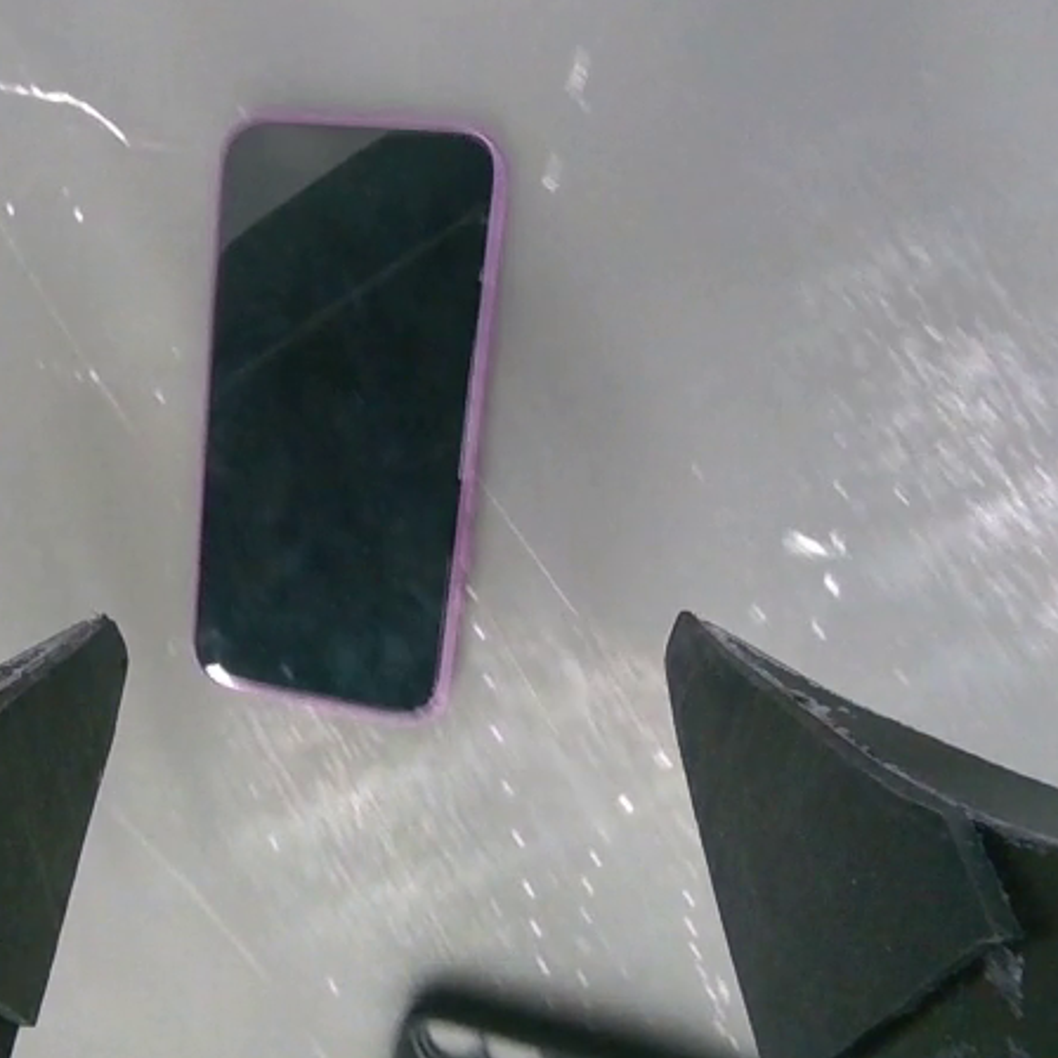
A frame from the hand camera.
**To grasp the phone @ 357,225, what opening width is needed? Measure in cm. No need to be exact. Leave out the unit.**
7

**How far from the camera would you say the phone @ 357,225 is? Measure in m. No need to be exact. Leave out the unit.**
0.22

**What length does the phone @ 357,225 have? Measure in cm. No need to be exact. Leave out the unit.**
15

